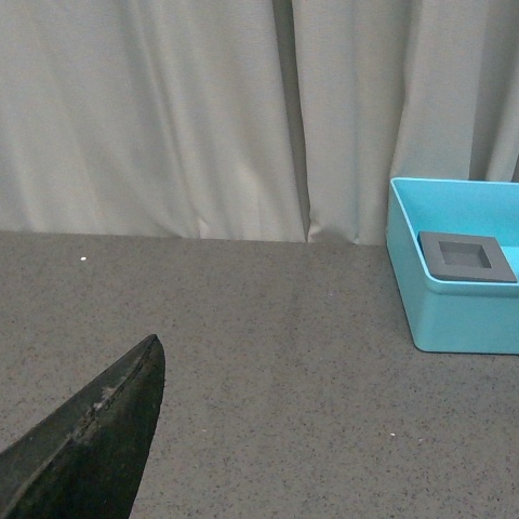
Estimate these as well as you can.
How far must you still advance to be level with the box near (455, 316)?
(A) 384 mm
(B) 270 mm
=> B
Left of the end effector or right of it, where's the box near (455, 316)?
(A) right
(B) left
=> A
